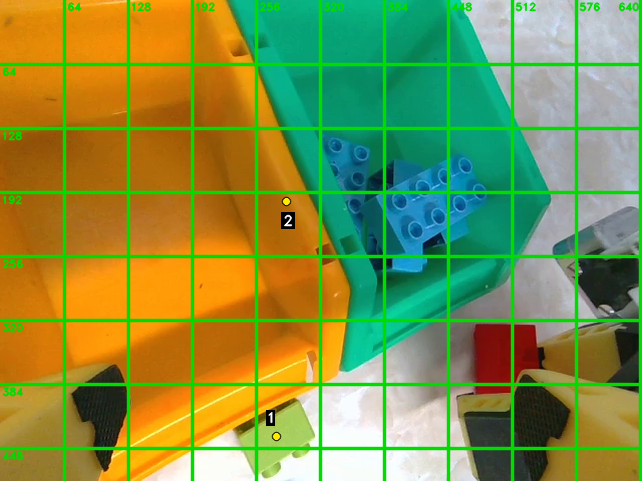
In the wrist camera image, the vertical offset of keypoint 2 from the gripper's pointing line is 0.8 inches up.
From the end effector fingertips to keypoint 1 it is 4.0 inches.
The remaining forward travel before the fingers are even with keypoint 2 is 2.9 inches.
